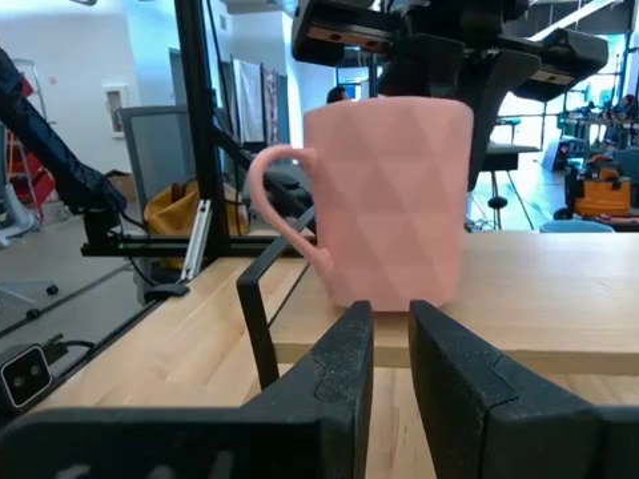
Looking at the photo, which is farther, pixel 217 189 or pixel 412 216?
pixel 217 189

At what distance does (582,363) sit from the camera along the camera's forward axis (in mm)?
189

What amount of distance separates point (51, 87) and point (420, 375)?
15.200 feet

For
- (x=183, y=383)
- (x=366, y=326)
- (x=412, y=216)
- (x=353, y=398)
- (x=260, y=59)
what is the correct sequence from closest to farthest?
(x=353, y=398) → (x=366, y=326) → (x=412, y=216) → (x=183, y=383) → (x=260, y=59)

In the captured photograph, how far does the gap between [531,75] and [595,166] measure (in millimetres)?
3573

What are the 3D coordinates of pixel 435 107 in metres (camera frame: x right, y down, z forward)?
(0.052, -0.059, 0.190)

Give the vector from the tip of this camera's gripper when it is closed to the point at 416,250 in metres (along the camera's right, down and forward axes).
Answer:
(0.027, -0.013, 0.098)

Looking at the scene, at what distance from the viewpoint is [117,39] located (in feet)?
12.861

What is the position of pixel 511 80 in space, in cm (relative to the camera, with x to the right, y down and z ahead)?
(11.2, -9.2, 24.2)

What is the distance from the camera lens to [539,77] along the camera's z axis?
27.0 centimetres

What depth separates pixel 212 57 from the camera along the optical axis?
29.76 inches

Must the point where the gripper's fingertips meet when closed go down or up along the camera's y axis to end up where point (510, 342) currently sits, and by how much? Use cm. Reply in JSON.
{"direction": "down", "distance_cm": 3.1}

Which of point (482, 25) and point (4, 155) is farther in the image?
point (4, 155)

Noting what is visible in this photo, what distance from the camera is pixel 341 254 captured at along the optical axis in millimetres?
215

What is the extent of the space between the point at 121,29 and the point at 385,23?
14.483ft

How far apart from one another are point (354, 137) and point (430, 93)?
0.069 meters

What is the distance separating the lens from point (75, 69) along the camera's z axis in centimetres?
389.7

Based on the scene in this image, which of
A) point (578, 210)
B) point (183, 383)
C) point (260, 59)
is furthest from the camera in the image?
point (260, 59)

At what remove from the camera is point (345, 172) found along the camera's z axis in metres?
0.199

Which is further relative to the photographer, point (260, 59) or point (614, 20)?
point (260, 59)

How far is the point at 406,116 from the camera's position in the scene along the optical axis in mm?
189

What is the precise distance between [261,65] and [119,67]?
4.817 feet

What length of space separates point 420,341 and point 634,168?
12.663ft

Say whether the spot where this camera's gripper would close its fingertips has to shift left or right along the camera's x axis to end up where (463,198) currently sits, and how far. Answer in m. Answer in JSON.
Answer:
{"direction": "right", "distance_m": 0.053}

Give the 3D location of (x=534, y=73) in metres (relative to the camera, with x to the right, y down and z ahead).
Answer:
(0.126, -0.097, 0.243)

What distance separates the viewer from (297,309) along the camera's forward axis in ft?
0.804

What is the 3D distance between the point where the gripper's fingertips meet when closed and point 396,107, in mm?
112
